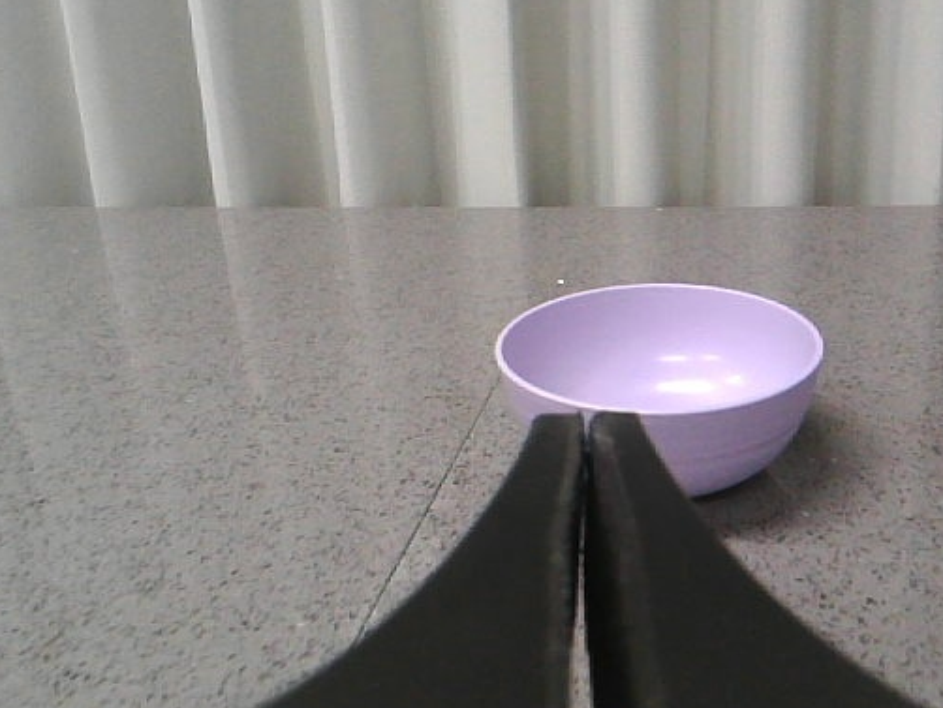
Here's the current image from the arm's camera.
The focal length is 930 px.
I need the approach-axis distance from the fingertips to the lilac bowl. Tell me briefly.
The axial distance from the jaws to the lilac bowl is 11.0 inches.
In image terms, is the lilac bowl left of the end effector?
No
